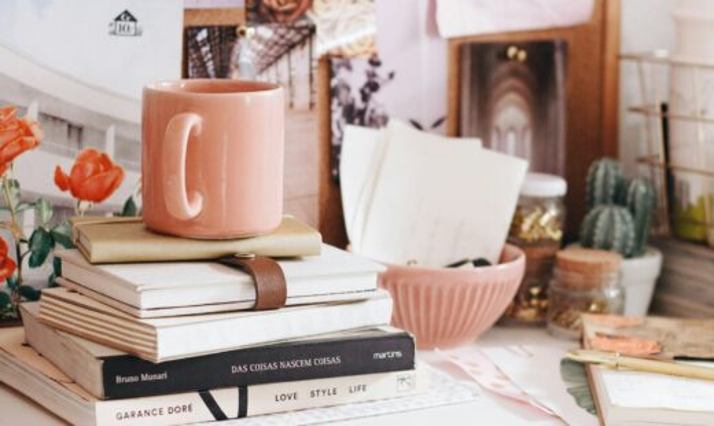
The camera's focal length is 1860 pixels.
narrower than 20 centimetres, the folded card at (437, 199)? Yes.
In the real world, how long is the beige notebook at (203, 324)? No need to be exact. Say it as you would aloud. Twenty-one centimetres.
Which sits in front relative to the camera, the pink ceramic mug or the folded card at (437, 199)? The pink ceramic mug.
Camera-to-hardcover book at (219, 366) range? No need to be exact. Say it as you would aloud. One hundred twelve centimetres.
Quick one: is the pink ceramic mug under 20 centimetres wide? Yes.
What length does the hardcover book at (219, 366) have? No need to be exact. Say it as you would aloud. Twenty-three centimetres.
